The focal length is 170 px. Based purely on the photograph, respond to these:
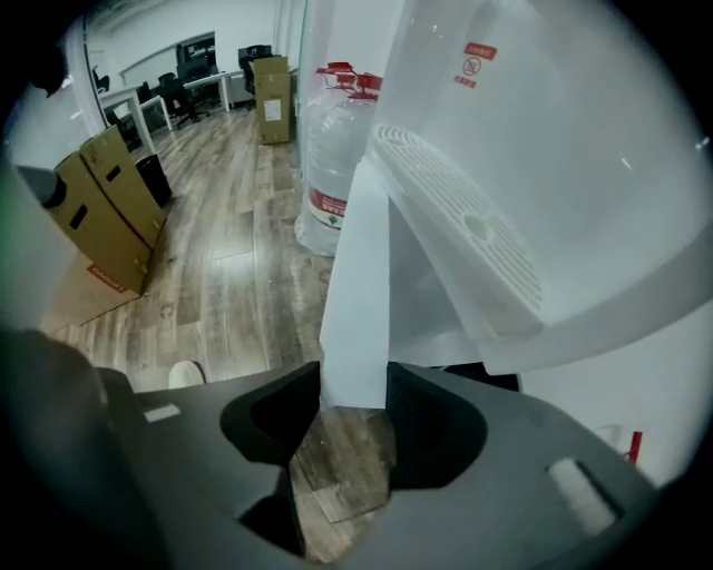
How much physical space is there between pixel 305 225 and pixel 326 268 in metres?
0.17

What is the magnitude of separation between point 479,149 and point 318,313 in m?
0.51

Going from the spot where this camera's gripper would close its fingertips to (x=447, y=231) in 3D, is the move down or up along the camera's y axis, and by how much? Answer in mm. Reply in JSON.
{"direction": "up", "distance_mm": 83}

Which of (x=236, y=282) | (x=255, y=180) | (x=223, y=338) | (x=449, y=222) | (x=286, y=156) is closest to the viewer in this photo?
(x=449, y=222)

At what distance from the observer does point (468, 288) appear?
9.9cm

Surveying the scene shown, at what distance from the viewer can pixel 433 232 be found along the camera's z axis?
0.10 m

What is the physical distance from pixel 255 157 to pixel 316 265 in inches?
40.88

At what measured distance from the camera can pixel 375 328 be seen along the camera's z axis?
10.4 cm

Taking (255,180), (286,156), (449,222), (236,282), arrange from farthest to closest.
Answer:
(286,156) > (255,180) > (236,282) > (449,222)

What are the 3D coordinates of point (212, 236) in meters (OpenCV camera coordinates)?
(-0.599, -0.192, 0.561)

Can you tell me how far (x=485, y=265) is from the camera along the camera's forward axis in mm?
75

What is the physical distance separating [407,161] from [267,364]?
523 millimetres

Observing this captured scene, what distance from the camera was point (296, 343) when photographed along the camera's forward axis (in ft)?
1.49

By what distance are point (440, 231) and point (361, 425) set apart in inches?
20.10

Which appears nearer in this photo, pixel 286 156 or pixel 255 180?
pixel 255 180

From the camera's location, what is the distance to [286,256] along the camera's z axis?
1.897 feet

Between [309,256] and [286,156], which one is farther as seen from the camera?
[286,156]

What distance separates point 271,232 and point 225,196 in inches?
16.47

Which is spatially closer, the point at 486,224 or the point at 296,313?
the point at 486,224

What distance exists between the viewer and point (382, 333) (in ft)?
0.34

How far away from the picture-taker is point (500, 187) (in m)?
0.09

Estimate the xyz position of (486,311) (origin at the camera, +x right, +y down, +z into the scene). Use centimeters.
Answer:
(8.7, 1.9, 9.4)

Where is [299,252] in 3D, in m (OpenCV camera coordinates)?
(-0.208, -0.112, 0.595)

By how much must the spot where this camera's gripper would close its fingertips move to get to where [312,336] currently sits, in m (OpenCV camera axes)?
(-0.119, 0.107, 0.364)

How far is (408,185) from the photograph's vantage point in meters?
0.10

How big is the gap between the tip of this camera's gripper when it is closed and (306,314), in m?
0.42

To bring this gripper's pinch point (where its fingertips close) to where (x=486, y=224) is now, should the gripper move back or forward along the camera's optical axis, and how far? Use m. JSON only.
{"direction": "back", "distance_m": 0.022}
